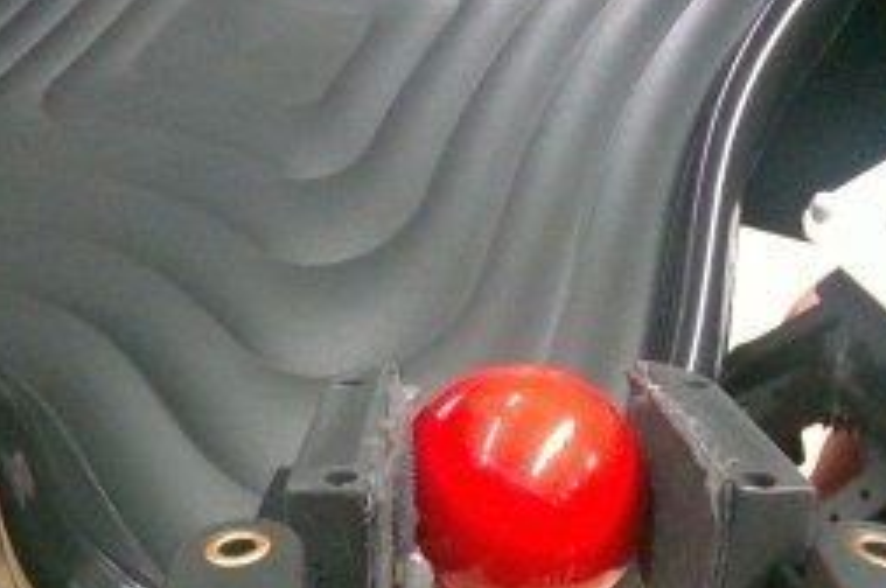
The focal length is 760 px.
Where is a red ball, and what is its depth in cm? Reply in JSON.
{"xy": [527, 498], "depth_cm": 9.0}
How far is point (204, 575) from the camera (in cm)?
6.8
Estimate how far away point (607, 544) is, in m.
0.092
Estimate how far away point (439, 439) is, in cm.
9.8
